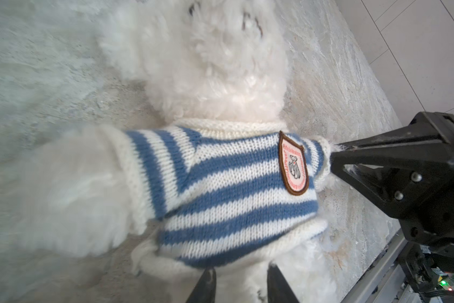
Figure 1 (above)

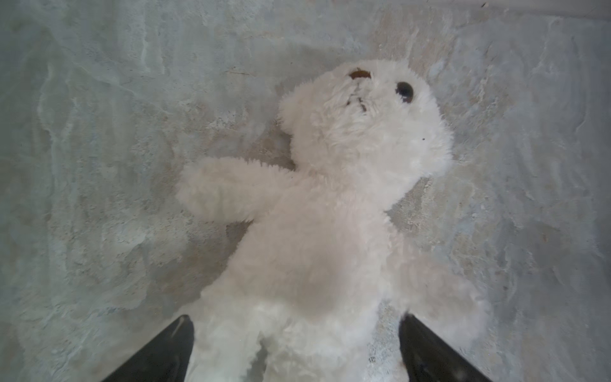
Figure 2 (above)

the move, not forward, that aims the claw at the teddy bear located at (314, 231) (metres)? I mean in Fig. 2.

Move 0.014 m right and 0.010 m up to align with the teddy bear located at (314, 231).

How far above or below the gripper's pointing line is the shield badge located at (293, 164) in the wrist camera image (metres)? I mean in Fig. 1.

0.035 m up in the wrist view.

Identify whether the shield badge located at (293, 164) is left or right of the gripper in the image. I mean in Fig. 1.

Right, that's it.

